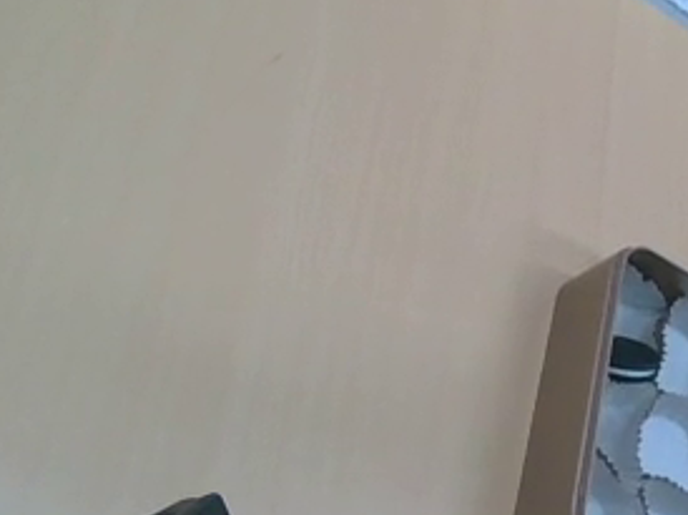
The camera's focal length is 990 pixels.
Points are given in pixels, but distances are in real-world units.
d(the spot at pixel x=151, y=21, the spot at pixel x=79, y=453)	8.5 inches.
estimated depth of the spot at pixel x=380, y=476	18.6 inches.
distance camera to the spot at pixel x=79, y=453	16.5 inches.
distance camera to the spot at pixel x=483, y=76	23.8 inches.
